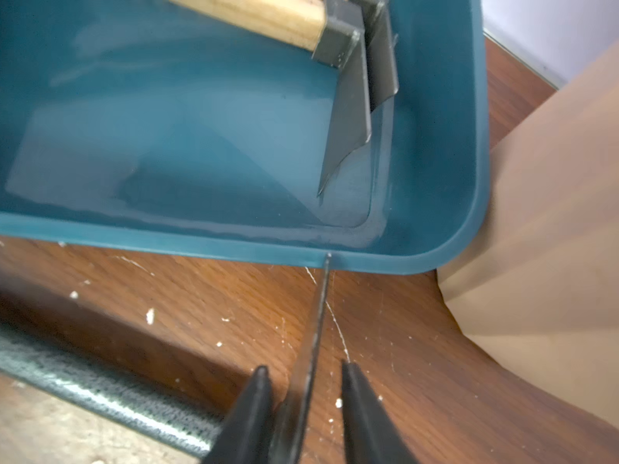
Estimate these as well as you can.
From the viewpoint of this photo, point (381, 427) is 6.5 centimeters away.
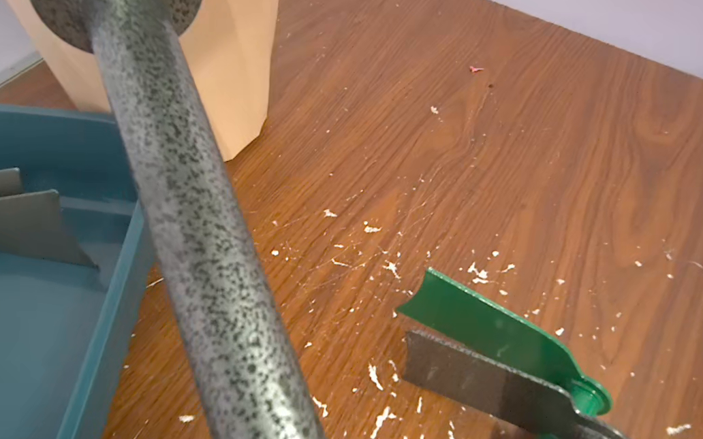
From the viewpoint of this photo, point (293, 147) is 42.3 centimeters away.
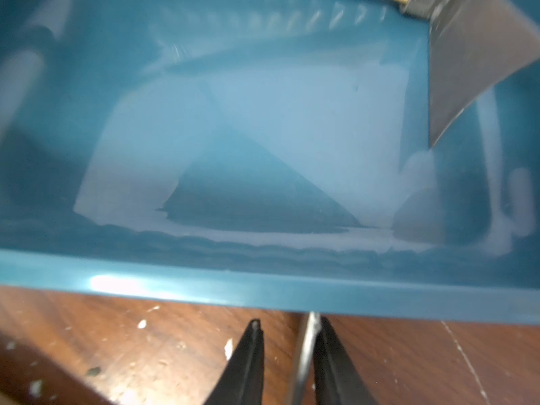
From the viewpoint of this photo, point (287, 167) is 13.4 centimeters away.
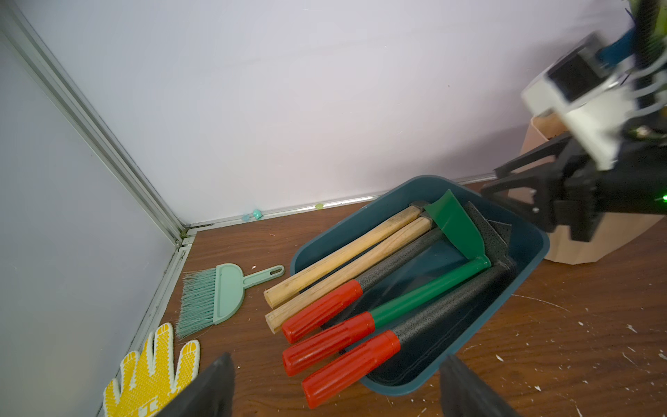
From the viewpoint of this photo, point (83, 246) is 37.7 centimeters away.
